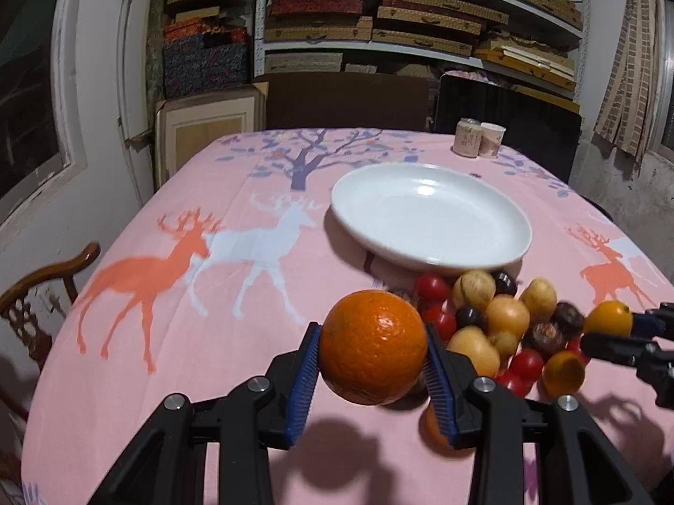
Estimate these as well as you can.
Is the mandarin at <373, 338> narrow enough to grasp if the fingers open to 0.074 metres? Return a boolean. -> True
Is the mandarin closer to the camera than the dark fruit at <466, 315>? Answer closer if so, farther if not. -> closer
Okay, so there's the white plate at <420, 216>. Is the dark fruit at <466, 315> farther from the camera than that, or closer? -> closer
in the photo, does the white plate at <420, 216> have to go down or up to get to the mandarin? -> down
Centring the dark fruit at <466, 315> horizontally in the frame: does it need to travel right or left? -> left
